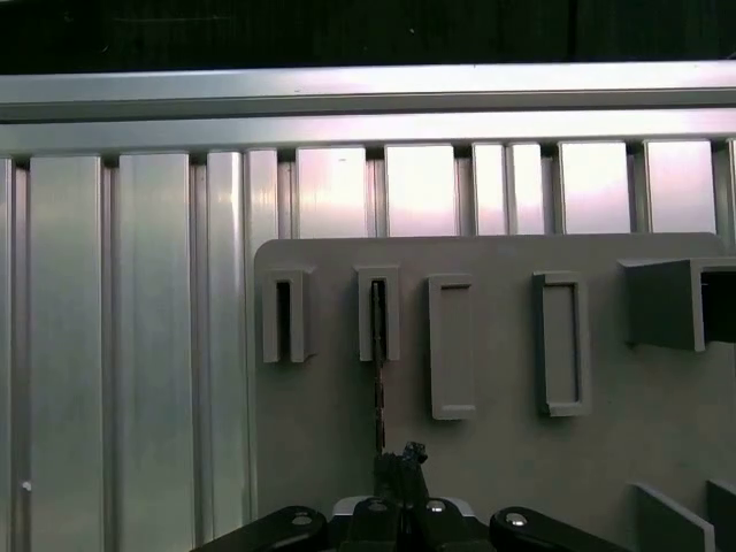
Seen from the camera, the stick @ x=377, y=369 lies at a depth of 18 cm.
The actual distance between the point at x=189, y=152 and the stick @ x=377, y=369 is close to 13 cm.
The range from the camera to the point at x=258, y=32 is 101 cm.
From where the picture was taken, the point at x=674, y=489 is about 19 cm away.
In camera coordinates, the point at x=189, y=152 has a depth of 20 cm.
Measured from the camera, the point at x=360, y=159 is 20 cm away.
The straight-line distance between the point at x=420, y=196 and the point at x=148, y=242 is 12 cm.
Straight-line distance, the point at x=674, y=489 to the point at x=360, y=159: 20 cm.
